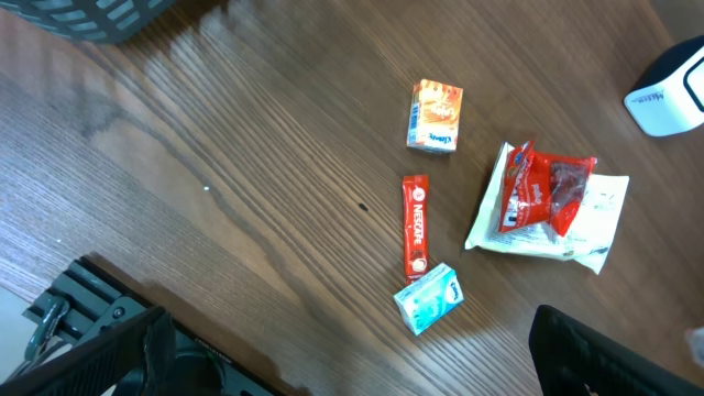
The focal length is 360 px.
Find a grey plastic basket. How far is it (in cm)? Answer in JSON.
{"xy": [101, 21], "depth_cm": 26.8}
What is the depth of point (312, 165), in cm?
38.8
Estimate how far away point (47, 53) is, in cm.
31.5
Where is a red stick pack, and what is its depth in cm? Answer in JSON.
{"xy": [416, 185], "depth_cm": 41.3}
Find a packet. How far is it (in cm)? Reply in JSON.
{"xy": [433, 122], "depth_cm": 39.7}
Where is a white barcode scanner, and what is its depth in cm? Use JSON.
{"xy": [663, 102], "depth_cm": 47.7}
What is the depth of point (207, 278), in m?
0.362
